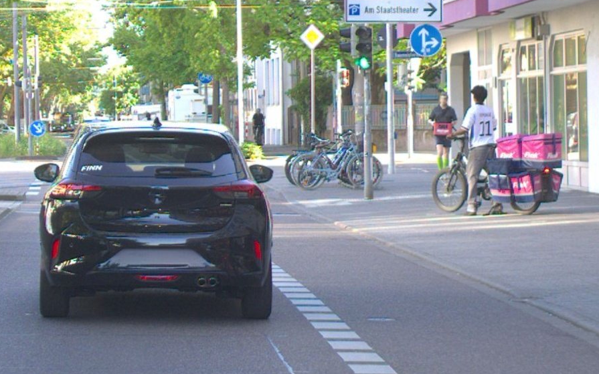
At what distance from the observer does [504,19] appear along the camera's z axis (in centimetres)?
4841

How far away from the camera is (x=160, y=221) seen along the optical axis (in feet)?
51.9

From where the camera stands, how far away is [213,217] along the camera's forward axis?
1582 cm

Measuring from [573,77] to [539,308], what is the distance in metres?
26.6

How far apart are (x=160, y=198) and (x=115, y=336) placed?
1.05 m

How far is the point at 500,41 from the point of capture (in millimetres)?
53116

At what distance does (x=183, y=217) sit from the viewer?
15.9 m

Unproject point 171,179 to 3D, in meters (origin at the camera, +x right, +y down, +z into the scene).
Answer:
(-0.89, -0.05, 15.89)

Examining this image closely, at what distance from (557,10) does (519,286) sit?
81.4 ft

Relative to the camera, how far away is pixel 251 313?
17307 mm

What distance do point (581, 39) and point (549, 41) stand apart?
3.48 meters

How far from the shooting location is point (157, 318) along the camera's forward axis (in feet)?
55.6

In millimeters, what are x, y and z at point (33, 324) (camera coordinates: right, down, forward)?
(-1893, 973, 16261)

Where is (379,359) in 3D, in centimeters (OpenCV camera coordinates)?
(50, 107, 1435)

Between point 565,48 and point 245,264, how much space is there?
2956cm

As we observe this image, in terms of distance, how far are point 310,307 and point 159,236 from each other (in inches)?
102

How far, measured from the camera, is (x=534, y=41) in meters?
48.5

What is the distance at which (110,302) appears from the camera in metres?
16.2
